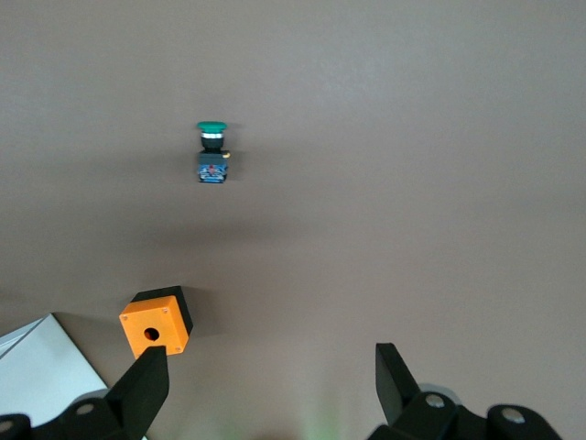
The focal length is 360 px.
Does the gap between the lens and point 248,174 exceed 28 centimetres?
Yes
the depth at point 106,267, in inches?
Its depth is about 20.9 inches.
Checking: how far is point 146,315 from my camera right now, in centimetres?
The depth is 49.1 centimetres.
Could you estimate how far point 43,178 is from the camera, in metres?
Its depth is about 0.489 metres.
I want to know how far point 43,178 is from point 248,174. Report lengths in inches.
Somewhere around 11.2 inches.
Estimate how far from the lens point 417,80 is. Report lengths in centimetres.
It's roughly 46.2 centimetres from the lens.
